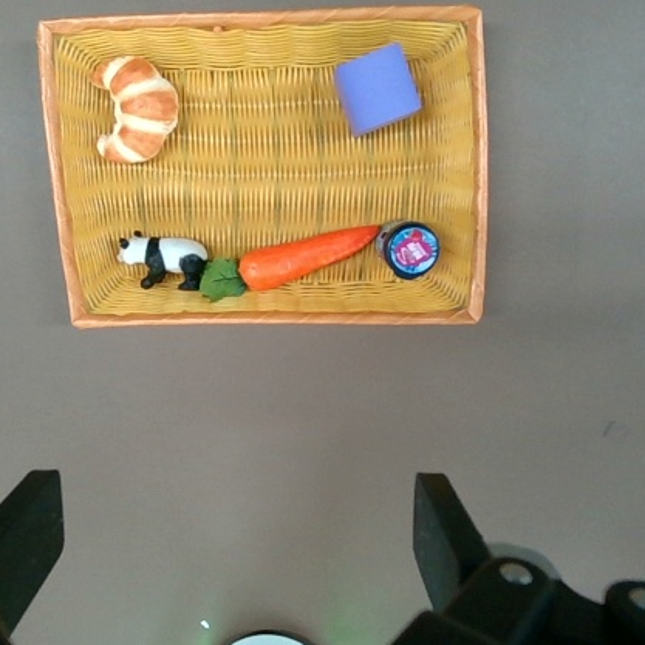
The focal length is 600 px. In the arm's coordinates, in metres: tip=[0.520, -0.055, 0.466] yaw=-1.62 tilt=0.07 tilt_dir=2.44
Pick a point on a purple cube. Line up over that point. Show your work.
Purple cube: at (378, 88)
Going straight down, the gripper lands at: (285, 279)
Offset right in the image ≈ 0.086 m
Offset up in the image ≈ 0.174 m
Image right, in the arm's axes = (cos(yaw), sin(yaw)) = (cos(-1.62), sin(-1.62)) = (-0.049, -0.999)
Image up, in the arm's axes = (-sin(yaw), cos(yaw)) = (0.999, -0.049)
Move = offset right · image right + offset up · image up = 0.086 · (-0.049, -0.999) + 0.174 · (0.999, -0.049) = (0.170, -0.094) m
Target = tip + move = (0.520, -0.055) + (0.170, -0.094) = (0.690, -0.149) m
Distance to move = √(0.170² + (-0.094)²) = 0.194 m
Already lined up (within 0.02 m)? 0.194 ≥ 0.02, so no
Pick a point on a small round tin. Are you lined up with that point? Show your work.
Small round tin: at (410, 249)
Going straight down, the gripper lands at: (285, 279)
Offset right in the image ≈ 0.112 m
Offset up in the image ≈ 0.035 m
Image right, in the arm's axes = (cos(yaw), sin(yaw)) = (cos(-1.62), sin(-1.62)) = (-0.049, -0.999)
Image up, in the arm's axes = (-sin(yaw), cos(yaw)) = (0.999, -0.049)
Move = offset right · image right + offset up · image up = 0.112 · (-0.049, -0.999) + 0.035 · (0.999, -0.049) = (0.029, -0.114) m
Target = tip + move = (0.520, -0.055) + (0.029, -0.114) = (0.549, -0.169) m
Distance to move = √(0.029² + (-0.114)²) = 0.118 m
Lined up (within 0.02 m)? 0.118 ≥ 0.02, so no
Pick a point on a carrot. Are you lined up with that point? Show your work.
Carrot: at (300, 260)
Going straight down, the gripper lands at: (285, 279)
Offset right in the image ≈ 0.015 m
Offset up in the image ≈ 0.020 m
Image right, in the arm's axes = (cos(yaw), sin(yaw)) = (cos(-1.62), sin(-1.62)) = (-0.049, -0.999)
Image up, in the arm's axes = (-sin(yaw), cos(yaw)) = (0.999, -0.049)
Move = offset right · image right + offset up · image up = 0.015 · (-0.049, -0.999) + 0.020 · (0.999, -0.049) = (0.019, -0.016) m
Target = tip + move = (0.520, -0.055) + (0.019, -0.016) = (0.539, -0.071) m
Distance to move = √(0.019² + (-0.016)²) = 0.025 m
Lined up (within 0.02 m)? 0.025 ≥ 0.02, so no
